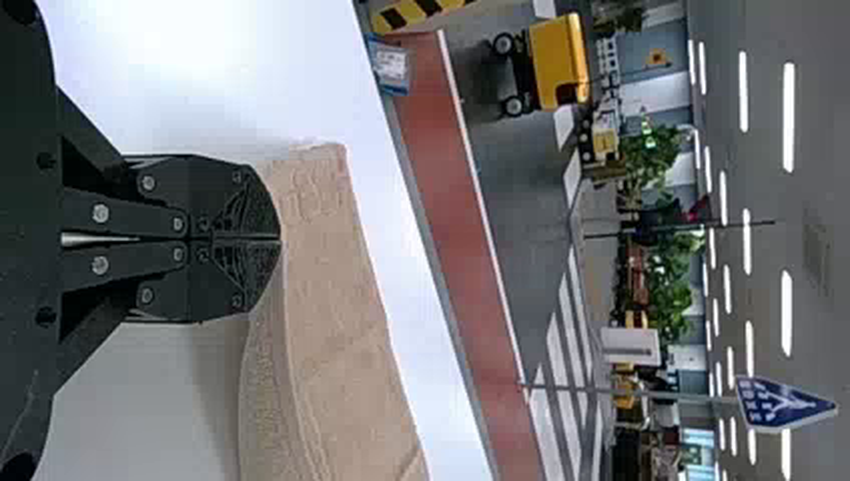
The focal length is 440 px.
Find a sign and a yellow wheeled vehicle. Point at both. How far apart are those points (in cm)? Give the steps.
Sign: at (780, 407), depth ≈ 275.2 cm
Yellow wheeled vehicle: at (544, 51), depth ≈ 369.7 cm
Gap across the image ≈ 297.1 cm
Depth gap = 369.7 - 275.2 = 94.5 cm
Distance = √(gap across the image² + depth gap²) = √(297.1² + 94.5²) = 311.8 cm
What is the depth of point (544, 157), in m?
5.478
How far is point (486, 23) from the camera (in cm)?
386.3
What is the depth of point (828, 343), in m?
4.632
